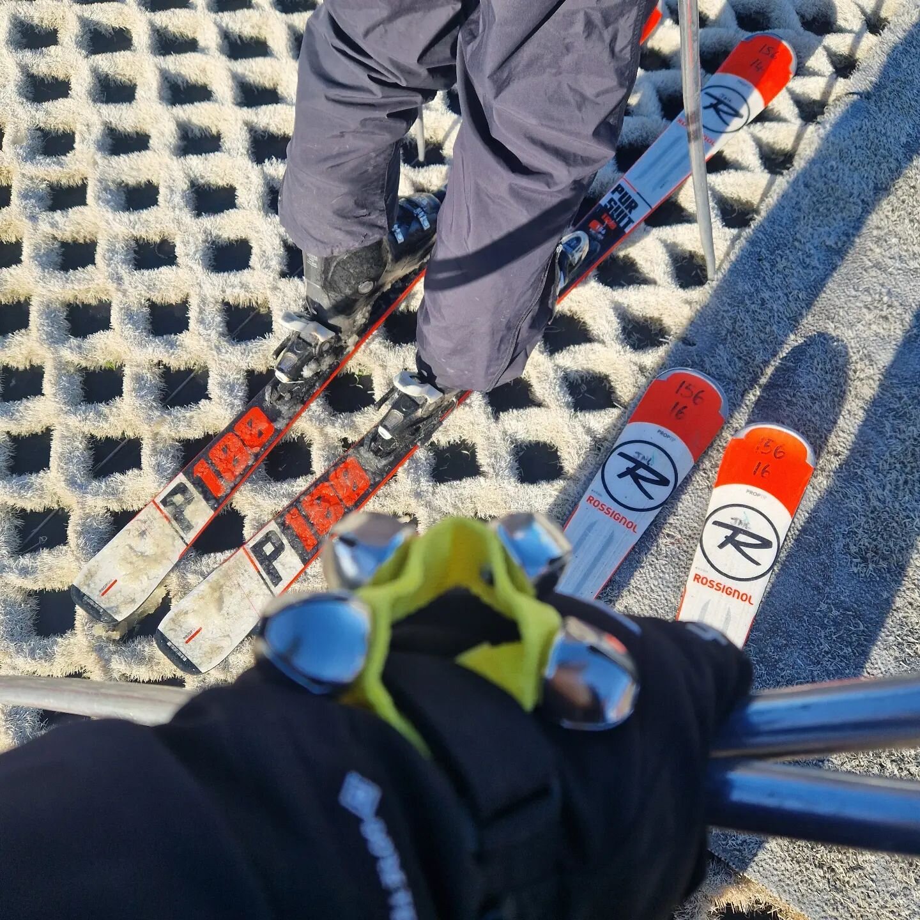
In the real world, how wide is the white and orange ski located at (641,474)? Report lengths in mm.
Probably around 113 mm.
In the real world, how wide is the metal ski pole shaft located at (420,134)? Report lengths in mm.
Probably around 16 mm.
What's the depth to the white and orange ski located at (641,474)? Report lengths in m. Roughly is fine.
About 1.31 m.
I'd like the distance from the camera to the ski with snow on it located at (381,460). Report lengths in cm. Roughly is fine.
I'd estimate 132 cm.
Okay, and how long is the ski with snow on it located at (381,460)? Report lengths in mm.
Estimated 1318 mm.
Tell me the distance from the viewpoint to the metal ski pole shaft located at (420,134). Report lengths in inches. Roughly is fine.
Roughly 58 in.
